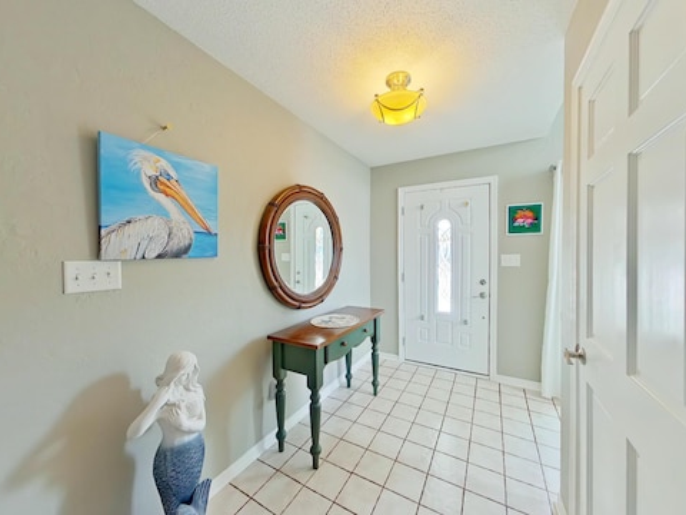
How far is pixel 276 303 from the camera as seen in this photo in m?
1.96

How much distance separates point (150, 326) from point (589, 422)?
1739 millimetres

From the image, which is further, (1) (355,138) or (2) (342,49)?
(1) (355,138)

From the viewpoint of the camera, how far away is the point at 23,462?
96cm

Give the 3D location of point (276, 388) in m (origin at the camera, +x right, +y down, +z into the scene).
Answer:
(-0.41, 0.82, 1.84)

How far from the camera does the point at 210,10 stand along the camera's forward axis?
1.27m

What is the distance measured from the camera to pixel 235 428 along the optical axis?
1.66 m

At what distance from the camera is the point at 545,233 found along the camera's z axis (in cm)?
251

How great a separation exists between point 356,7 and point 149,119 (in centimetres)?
100

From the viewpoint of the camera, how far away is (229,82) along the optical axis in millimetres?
1638

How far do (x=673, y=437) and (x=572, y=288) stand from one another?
2.35ft

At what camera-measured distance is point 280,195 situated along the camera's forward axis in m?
1.94

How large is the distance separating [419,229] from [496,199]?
0.78 meters

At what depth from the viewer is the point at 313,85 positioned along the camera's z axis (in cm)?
177

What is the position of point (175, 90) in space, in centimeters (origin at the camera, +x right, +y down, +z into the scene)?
(-78, -77, 138)

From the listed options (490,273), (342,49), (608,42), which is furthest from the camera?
(490,273)

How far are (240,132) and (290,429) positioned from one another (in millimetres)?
1974

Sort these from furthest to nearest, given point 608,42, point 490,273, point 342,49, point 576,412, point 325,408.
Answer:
point 490,273
point 325,408
point 342,49
point 576,412
point 608,42

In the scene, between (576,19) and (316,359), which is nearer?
(576,19)

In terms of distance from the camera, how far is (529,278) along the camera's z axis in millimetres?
2588

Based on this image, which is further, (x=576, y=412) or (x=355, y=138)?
(x=355, y=138)

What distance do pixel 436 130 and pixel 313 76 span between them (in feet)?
3.87

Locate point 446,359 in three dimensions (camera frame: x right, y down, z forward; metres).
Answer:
(1.08, 1.06, 2.97)
